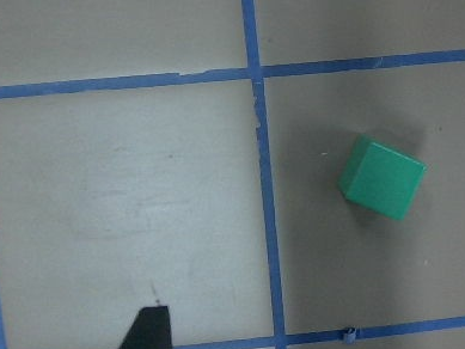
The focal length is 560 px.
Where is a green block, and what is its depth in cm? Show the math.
Pixel: (380, 177)
Opposite edges: (347, 164), (414, 193)
Apparent size = sqrt((414 - 347)**2 + (193 - 164)**2) = 73 px
Physical size ~ 5.9 cm
Depth = focal length * physical size / apparent size = 560 * 5.9 / 73 = 45.3 cm
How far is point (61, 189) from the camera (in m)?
0.48
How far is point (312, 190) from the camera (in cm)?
49.3
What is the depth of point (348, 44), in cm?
47.0
